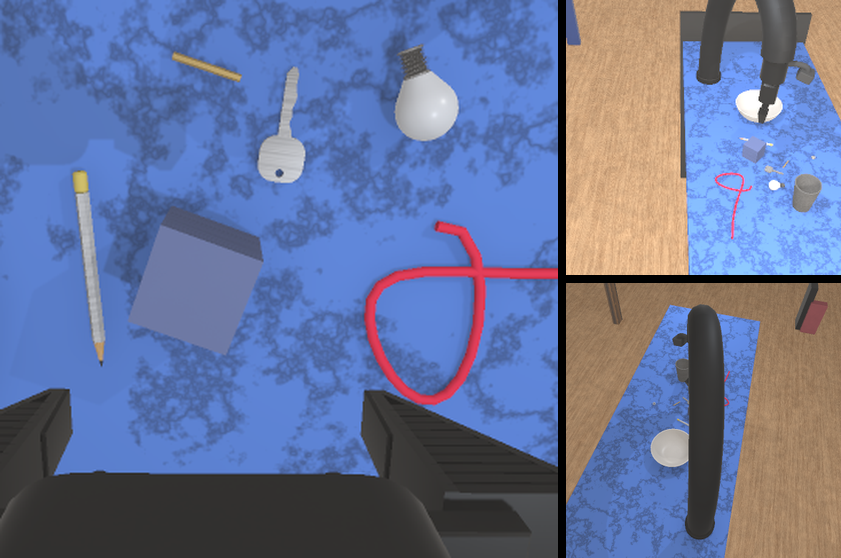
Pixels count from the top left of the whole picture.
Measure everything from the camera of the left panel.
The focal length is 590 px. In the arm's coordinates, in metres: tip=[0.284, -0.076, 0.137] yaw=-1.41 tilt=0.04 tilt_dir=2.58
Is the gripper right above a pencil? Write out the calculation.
Pencil: at (88, 261)
Spot straight below the gripper: (225, 269)
Offset right in the image ~ -0.070 m
Offset up in the image ~ -0.008 m
Image right, in the arm's axes = (cos(yaw), sin(yaw)) = (cos(-1.41), sin(-1.41)) = (0.160, -0.987)
Image up, in the arm's axes = (-sin(yaw), cos(yaw)) = (0.987, 0.160)
Move = offset right * image right + offset up * image up = -0.070 * (0.160, -0.987) + (-0.008) * (0.987, 0.160) = (-0.019, 0.068) m
New position = tip + move = (0.284, -0.076) + (-0.019, 0.068) = (0.265, -0.008) m
Distance to move = sqrt((-0.019)**2 + 0.068**2) = 0.071 m
Lined up (within 0.02 m)? 0.071 >= 0.02, so no
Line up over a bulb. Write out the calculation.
Bulb: at (423, 99)
Spot straight below the gripper: (225, 269)
Offset right in the image ~ 0.084 m
Offset up in the image ~ 0.070 m
Image right, in the arm's axes = (cos(yaw), sin(yaw)) = (cos(-1.41), sin(-1.41)) = (0.160, -0.987)
Image up, in the arm's axes = (-sin(yaw), cos(yaw)) = (0.987, 0.160)
Move = offset right * image right + offset up * image up = 0.084 * (0.160, -0.987) + 0.070 * (0.987, 0.160) = (0.083, -0.072) m
New position = tip + move = (0.284, -0.076) + (0.083, -0.072) = (0.367, -0.148) m
Distance to move = sqrt(0.083**2 + (-0.072)**2) = 0.110 m
Lined up before moving (within 0.02 m)? 0.110 >= 0.02, so no
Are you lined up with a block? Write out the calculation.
Block: at (197, 281)
Spot straight below the gripper: (225, 269)
Offset right in the image ~ -0.012 m
Offset up in the image ~ -0.006 m
Image right, in the arm's axes = (cos(yaw), sin(yaw)) = (cos(-1.41), sin(-1.41)) = (0.160, -0.987)
Image up, in the arm's axes = (-sin(yaw), cos(yaw)) = (0.987, 0.160)
Move = offset right * image right + offset up * image up = -0.012 * (0.160, -0.987) + (-0.006) * (0.987, 0.160) = (-0.008, 0.011) m
New position = tip + move = (0.284, -0.076) + (-0.008, 0.011) = (0.276, -0.065) m
Distance to move = sqrt((-0.008)**2 + 0.011**2) = 0.014 m
Lined up (within 0.02 m)? 0.014 < 0.02, so yes
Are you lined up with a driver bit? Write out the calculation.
Driver bit: at (207, 67)
Spot straight below the gripper: (225, 269)
Offset right in the image ~ -0.011 m
Offset up in the image ~ 0.085 m
Image right, in the arm's axes = (cos(yaw), sin(yaw)) = (cos(-1.41), sin(-1.41)) = (0.160, -0.987)
Image up, in the arm's axes = (-sin(yaw), cos(yaw)) = (0.987, 0.160)
Move = offset right * image right + offset up * image up = -0.011 * (0.160, -0.987) + 0.085 * (0.987, 0.160) = (0.082, 0.024) m
New position = tip + move = (0.284, -0.076) + (0.082, 0.024) = (0.366, -0.052) m
Distance to move = sqrt(0.082**2 + 0.024**2) = 0.085 m
Lined up (within 0.02 m)? 0.085 >= 0.02, so no
